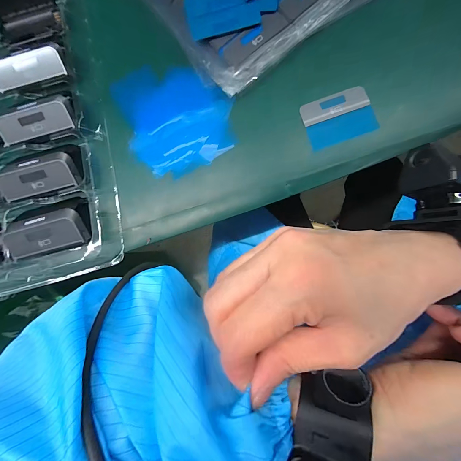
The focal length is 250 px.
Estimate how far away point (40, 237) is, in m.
0.231
